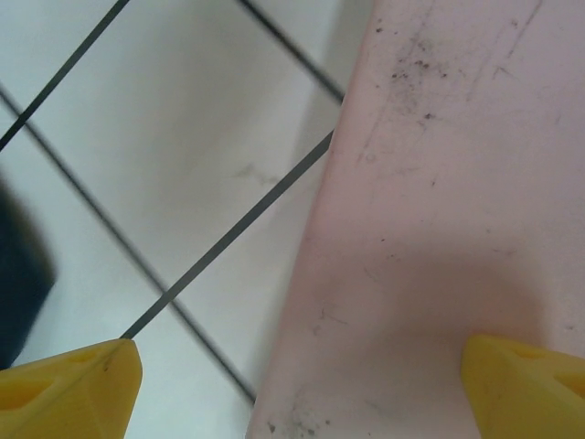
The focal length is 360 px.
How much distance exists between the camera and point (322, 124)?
131 millimetres

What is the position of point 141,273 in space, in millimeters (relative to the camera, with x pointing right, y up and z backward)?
(-61, -20, -145)

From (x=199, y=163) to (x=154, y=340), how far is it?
73 mm

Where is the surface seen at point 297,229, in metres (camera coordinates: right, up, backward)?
(0.002, -0.002, -0.133)

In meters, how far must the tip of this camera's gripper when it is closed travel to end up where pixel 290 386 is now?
0.01

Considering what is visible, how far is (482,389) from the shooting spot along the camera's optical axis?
0.275 feet

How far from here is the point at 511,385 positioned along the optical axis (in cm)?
7.3

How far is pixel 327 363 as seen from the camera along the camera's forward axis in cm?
9.7

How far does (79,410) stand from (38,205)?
11.7 centimetres

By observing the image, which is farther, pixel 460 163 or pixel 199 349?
pixel 199 349

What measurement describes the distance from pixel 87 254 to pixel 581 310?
16.8cm

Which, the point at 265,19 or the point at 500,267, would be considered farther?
the point at 265,19

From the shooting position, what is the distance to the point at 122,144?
14.6 cm

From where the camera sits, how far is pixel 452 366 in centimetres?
9.3

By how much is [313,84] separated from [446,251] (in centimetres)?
7.7

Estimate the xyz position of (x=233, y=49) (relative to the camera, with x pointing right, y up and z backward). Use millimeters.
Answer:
(-22, 66, -137)

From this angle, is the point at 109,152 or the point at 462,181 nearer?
the point at 462,181

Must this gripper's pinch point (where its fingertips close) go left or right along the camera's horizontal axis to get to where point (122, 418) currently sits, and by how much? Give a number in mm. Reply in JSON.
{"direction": "left", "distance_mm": 43}

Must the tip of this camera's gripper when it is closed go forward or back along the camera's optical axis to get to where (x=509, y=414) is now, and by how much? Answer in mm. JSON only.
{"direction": "back", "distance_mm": 19}

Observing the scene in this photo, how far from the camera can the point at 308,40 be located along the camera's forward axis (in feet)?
0.43

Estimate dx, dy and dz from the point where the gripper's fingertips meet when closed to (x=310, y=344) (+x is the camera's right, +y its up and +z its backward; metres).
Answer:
(0.003, 0.002, -0.005)

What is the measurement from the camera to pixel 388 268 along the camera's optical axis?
3.70 inches

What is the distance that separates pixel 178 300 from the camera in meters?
0.14

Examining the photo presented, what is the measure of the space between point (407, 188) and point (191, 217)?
84 millimetres
